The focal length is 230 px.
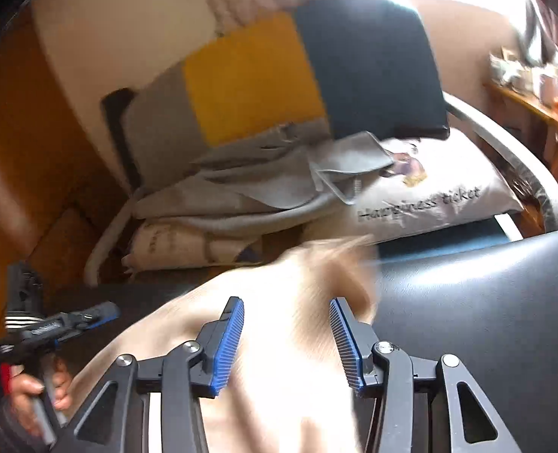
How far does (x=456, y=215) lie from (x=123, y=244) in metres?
1.005

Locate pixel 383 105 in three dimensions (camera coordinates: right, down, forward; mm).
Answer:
(280, -332, 527)

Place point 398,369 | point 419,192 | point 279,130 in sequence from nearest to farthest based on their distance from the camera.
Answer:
point 398,369 → point 419,192 → point 279,130

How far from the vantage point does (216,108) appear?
2.074ft

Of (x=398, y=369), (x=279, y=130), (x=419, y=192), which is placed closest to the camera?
(x=398, y=369)

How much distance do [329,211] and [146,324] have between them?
1.214ft

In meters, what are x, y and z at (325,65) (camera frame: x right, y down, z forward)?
(0.120, -0.438, 0.511)

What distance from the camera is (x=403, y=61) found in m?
0.450

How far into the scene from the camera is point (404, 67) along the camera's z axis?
0.457 metres

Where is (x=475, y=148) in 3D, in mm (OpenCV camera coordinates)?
(481, -199, 397)

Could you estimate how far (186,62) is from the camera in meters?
0.564

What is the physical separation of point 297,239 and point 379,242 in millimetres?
175

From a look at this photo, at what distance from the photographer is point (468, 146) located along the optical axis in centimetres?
41.1

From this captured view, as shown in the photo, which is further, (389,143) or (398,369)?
(389,143)

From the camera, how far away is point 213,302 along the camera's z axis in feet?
0.605

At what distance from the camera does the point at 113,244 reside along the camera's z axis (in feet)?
2.243

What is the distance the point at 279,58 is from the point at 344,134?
28.6 cm

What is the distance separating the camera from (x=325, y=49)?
48.7cm

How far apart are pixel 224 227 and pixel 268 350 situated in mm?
427

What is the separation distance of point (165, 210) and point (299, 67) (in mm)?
572

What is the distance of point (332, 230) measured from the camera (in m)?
0.461

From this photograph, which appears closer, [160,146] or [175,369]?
[175,369]

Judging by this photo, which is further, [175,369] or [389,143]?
[389,143]
